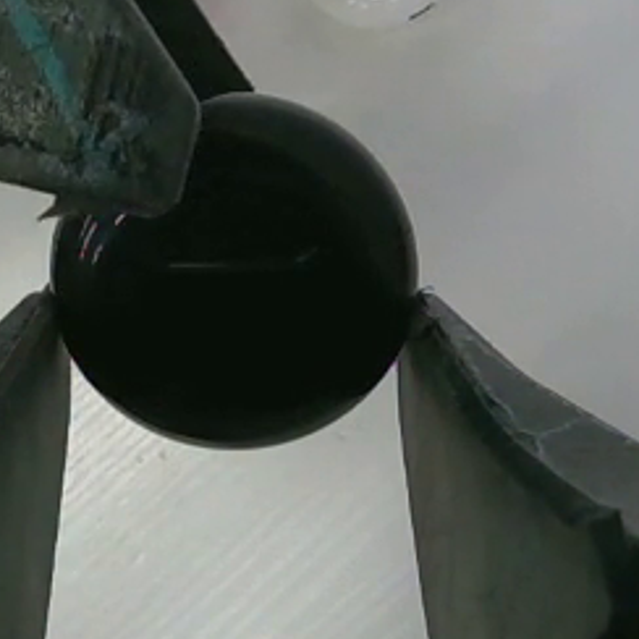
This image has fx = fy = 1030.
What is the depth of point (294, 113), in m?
0.131
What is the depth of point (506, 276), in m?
0.288
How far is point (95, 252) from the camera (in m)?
0.129
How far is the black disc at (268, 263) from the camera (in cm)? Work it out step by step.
True span ~ 4.6 cm
Endpoints: (106, 396), (382, 171)
Span in the image = sqrt((382 - 106)**2 + (396 - 171)**2) = 356 px
Depth = focal length * true span / span in the image = 1030 * 4.6 / 356 = 13.3 cm
